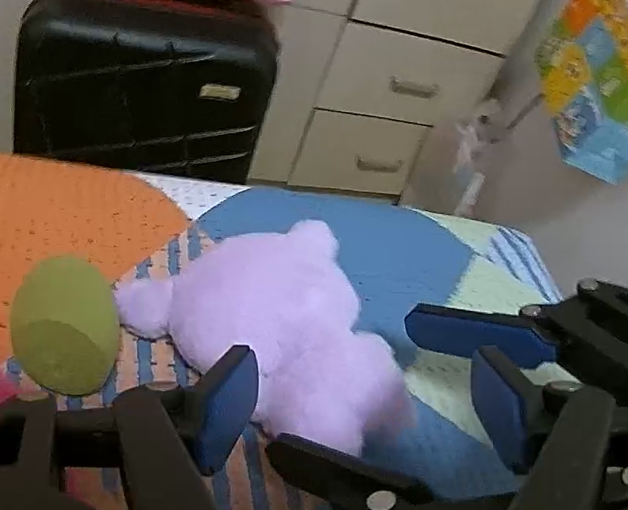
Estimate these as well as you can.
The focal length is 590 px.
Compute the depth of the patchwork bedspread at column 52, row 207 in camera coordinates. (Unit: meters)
0.259 m
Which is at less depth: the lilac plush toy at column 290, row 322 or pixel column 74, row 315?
pixel column 74, row 315
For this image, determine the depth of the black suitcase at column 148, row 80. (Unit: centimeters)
71.3 cm
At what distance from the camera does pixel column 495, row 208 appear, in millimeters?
1118 mm
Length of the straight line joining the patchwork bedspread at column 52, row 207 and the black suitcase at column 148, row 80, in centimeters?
50.4 cm
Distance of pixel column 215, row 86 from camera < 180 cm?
yes
